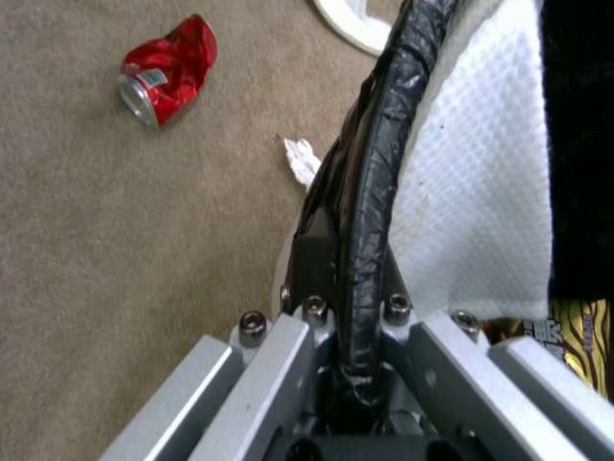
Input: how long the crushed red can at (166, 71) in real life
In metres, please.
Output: Best guess, 0.129 metres.
